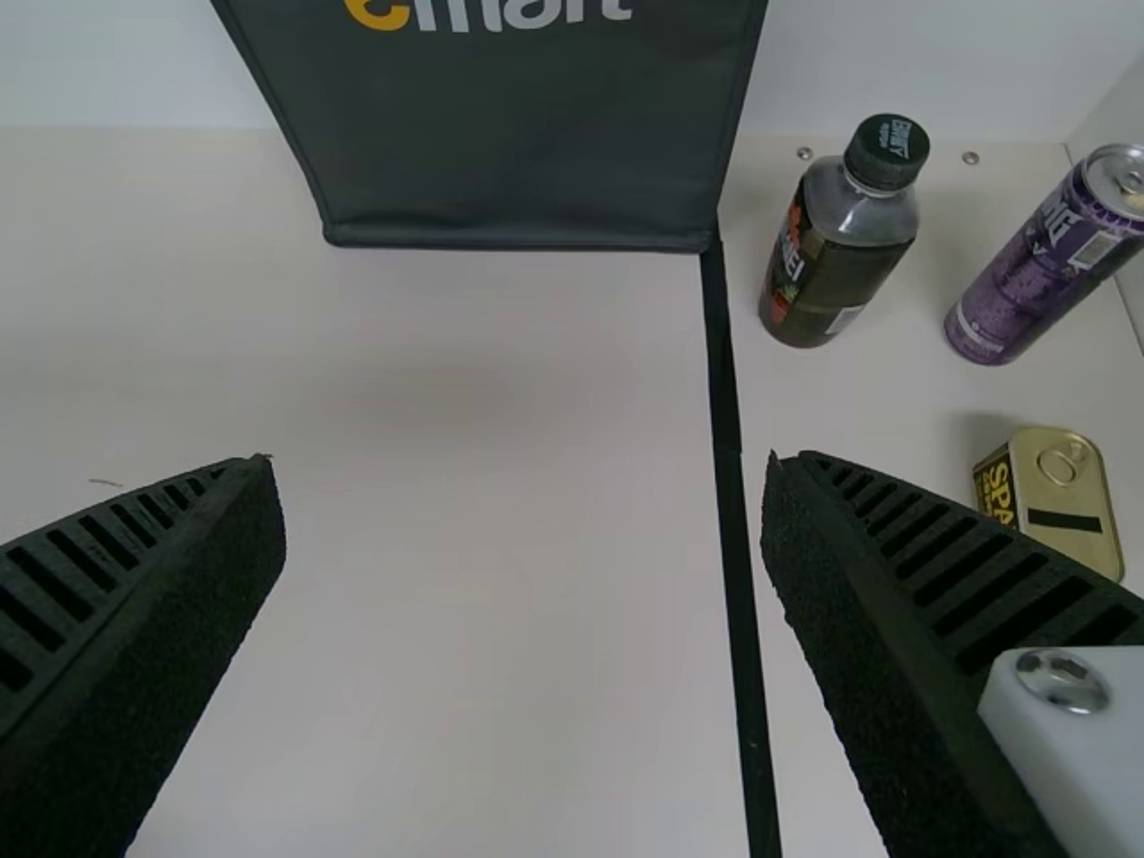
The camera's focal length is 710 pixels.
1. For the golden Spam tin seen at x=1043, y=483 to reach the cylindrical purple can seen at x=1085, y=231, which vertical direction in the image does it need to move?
Up
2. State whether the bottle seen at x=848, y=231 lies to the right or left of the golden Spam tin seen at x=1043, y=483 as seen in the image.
Left
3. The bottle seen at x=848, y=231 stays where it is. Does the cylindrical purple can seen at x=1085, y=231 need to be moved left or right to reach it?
Left
